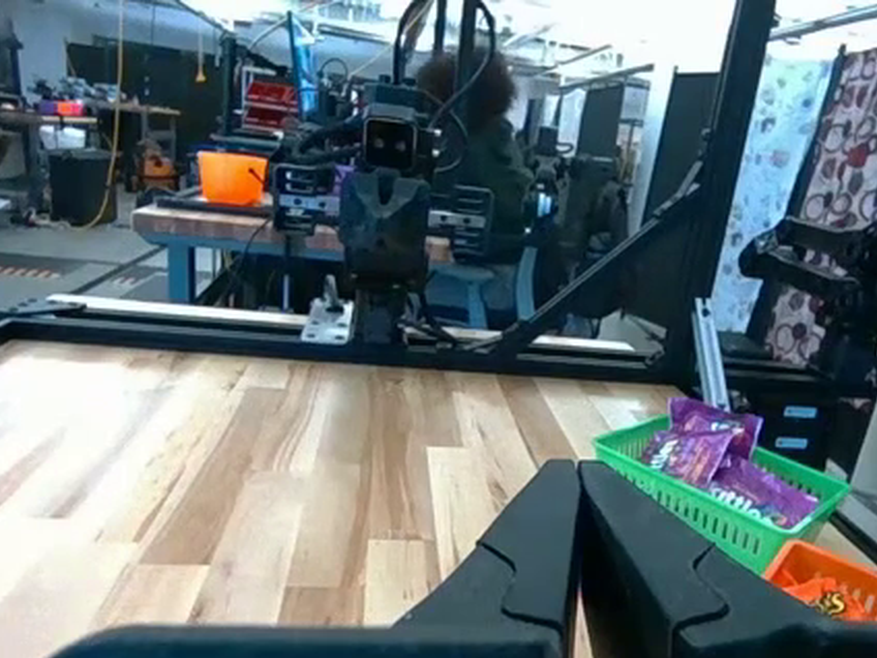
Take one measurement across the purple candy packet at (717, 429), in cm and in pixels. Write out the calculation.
Real span ≈ 6.6 cm
Endpoints: (672, 418), (756, 439)
Span in pixels = sqrt((756 - 672)^2 + (439 - 418)^2) = 87 px
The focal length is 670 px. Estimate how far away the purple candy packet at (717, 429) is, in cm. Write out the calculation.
Depth = focal length * real span / span in pixels = 670 * 6.6 / 87 = 50.8 cm
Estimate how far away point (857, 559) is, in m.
0.48
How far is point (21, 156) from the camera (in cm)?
485.4
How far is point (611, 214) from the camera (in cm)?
218.1
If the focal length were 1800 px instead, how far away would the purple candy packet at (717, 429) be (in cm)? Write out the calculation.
Depth = focal length * real span / span in pixels = 1800 * 6.6 / 87 = 136.6 cm
